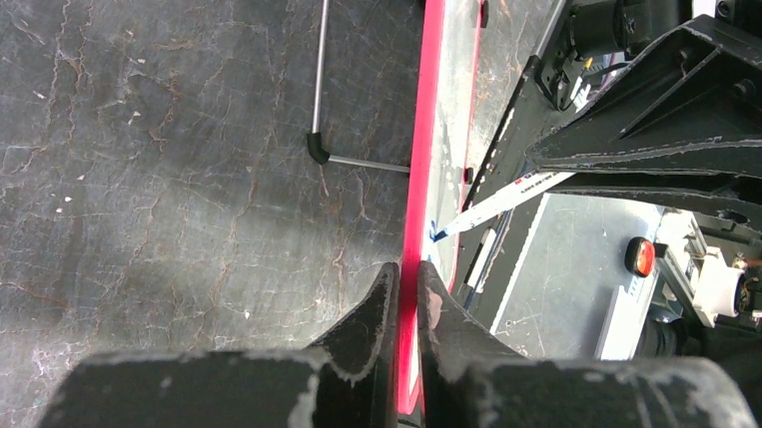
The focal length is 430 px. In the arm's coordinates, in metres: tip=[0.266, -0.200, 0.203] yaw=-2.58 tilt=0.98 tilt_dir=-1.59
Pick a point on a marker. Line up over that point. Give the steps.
Marker: pixel (535, 182)
Where the gripper would land: (231, 220)
Gap right in the picture ≈ 0.072 m
Gap up in the picture ≈ 0.029 m
Picture right, in the arm's axes = (cos(yaw), sin(yaw)) = (cos(-2.58), sin(-2.58)) = (-0.846, -0.533)
Picture up, in the arm's axes = (-sin(yaw), cos(yaw)) = (0.533, -0.846)
Move = gap right × picture right + gap up × picture up = 0.072 × (-0.846, -0.533) + 0.029 × (0.533, -0.846) = (-0.045, -0.063) m
Target = tip + move = (0.266, -0.200) + (-0.045, -0.063) = (0.221, -0.263) m
Length of the move = √((-0.045)² + (-0.063)²) = 0.077 m
Lined up before moving (within 0.02 m)? 0.077 ≥ 0.02, so no
